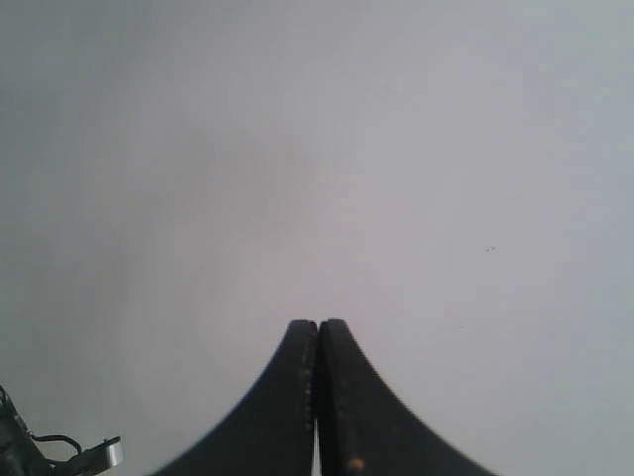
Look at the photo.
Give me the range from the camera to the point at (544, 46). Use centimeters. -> ~62.9 centimeters
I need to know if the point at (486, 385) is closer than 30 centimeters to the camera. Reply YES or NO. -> NO
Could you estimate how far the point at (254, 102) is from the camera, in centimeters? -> ~75.7 centimeters
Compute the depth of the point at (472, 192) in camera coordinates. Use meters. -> ~0.652 meters
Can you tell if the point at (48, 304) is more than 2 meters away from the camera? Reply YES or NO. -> NO
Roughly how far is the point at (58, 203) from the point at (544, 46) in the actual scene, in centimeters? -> ~80.8 centimeters
